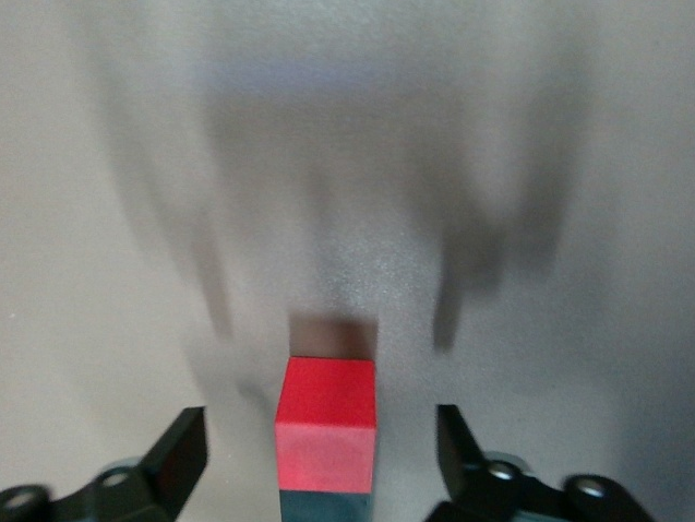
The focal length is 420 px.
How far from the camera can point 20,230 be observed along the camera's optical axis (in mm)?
158

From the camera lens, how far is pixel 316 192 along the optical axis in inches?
5.61

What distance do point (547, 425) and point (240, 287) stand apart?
0.471 feet

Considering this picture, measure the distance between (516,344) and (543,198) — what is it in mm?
60

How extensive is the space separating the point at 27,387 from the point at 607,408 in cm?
25.9

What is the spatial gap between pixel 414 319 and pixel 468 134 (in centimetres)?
7.0

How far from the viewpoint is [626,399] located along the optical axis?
0.172 meters

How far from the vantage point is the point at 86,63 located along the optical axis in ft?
0.424

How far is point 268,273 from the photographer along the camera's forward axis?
158mm

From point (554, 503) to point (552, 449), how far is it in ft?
0.336

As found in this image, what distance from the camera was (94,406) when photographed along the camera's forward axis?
0.648ft

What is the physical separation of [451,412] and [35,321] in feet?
0.565

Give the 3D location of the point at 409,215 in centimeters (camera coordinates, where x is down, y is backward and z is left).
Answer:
(-1.5, -14.4, -2.1)

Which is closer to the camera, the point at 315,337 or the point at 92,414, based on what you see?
the point at 315,337

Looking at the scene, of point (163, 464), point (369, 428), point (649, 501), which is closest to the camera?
point (163, 464)

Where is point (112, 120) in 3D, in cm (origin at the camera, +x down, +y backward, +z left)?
(-4.6, -13.7, 7.6)

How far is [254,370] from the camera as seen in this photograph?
181mm

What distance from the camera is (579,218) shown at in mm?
140

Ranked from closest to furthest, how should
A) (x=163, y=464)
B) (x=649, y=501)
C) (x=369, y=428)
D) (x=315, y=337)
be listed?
1. (x=163, y=464)
2. (x=369, y=428)
3. (x=315, y=337)
4. (x=649, y=501)

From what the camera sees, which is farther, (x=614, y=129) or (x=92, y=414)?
(x=92, y=414)

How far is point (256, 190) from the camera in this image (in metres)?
0.144

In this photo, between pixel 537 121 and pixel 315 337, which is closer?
pixel 537 121

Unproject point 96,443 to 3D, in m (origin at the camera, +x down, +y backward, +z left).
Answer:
(0.092, -0.210, 0.126)
